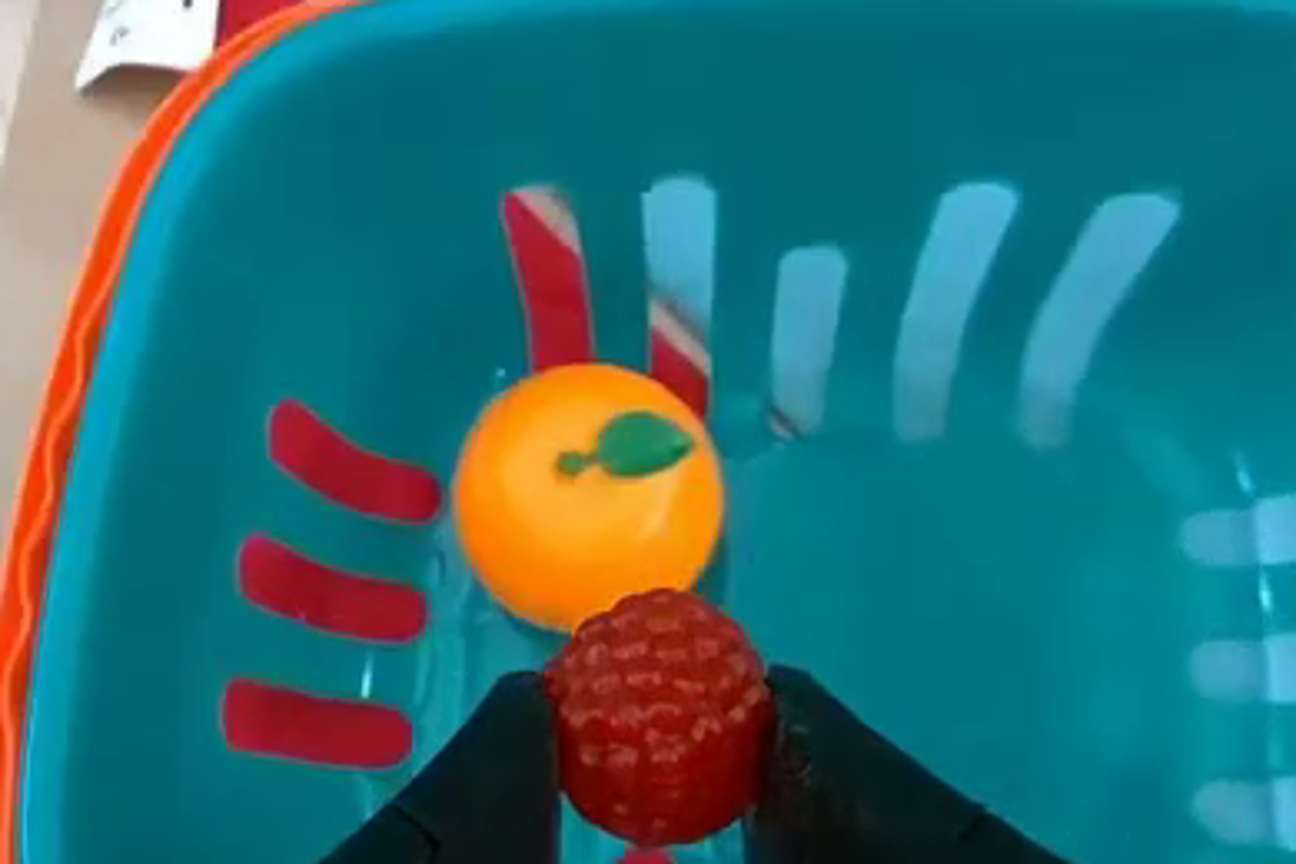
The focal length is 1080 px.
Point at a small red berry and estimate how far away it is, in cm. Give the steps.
Position in the image: (652, 716)
Opposite edges: (639, 596), (683, 841)
Apparent size = sqrt((683 - 639)^2 + (841 - 596)^2) = 249 px
Actual size ≈ 2.3 cm
Depth = focal length * actual size / apparent size = 1080 * 2.3 / 249 = 10.0 cm
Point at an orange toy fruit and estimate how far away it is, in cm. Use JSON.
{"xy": [586, 493], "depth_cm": 19.0}
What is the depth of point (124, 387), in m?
0.162
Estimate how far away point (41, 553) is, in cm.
16.1
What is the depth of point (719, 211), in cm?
19.7
